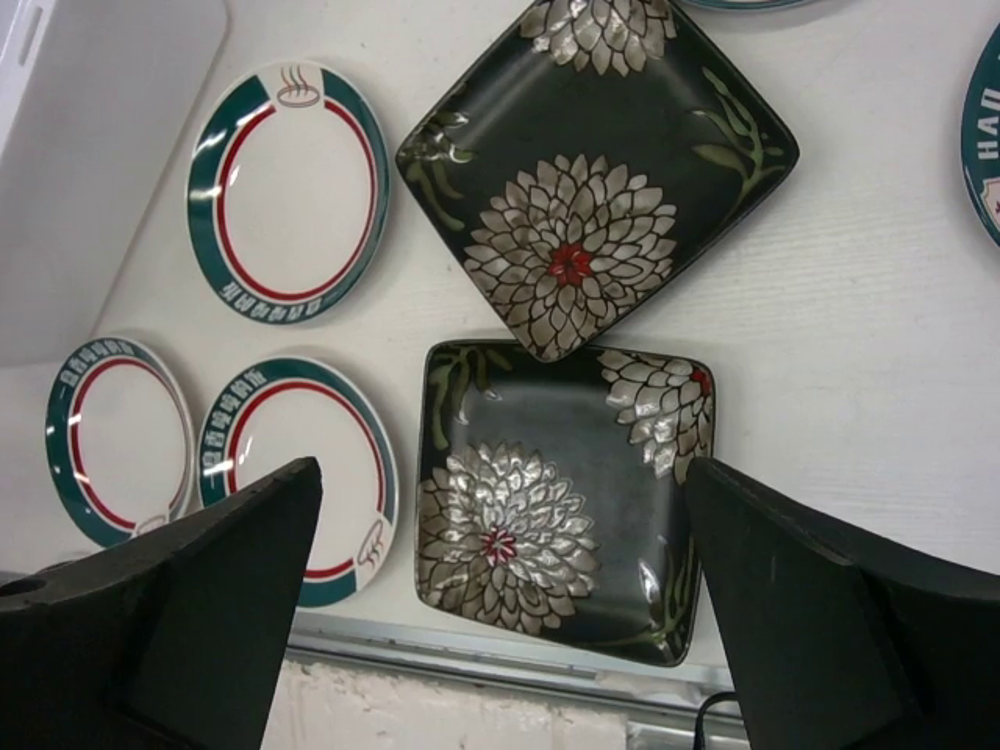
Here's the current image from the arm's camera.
> Looking at the gripper, is the square black flowered plate near column 602, row 144 off to its left or its right? Format: JSON
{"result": "right"}
> Find the depth of the square black flowered plate near column 602, row 144. Give it in centimeters. Format: JSON
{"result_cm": 38.1}
